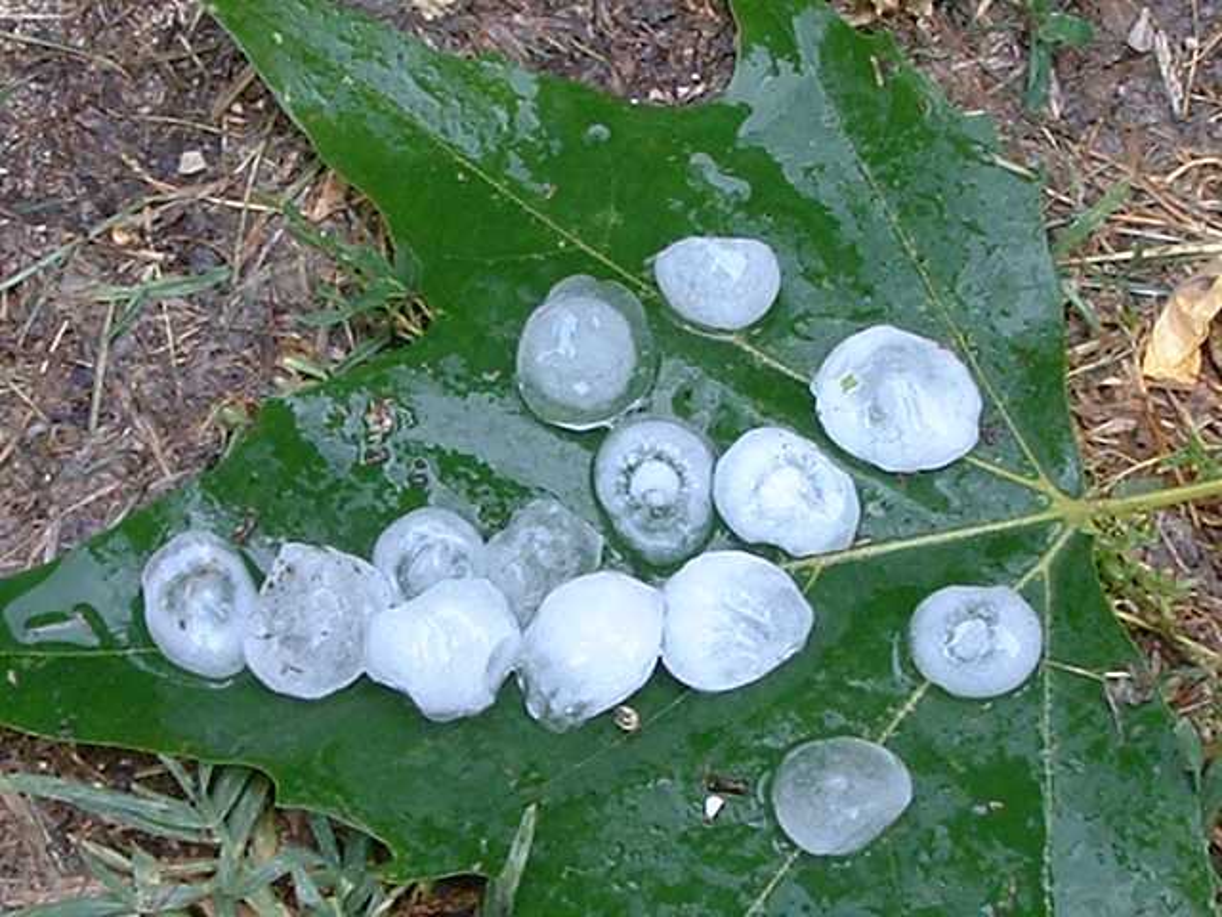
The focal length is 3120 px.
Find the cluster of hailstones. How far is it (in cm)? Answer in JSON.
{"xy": [663, 514], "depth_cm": 35.3}
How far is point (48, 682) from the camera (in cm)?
34.8
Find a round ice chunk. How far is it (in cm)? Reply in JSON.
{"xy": [898, 400], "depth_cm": 35.1}
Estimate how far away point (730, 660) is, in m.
0.35
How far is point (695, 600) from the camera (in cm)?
35.1
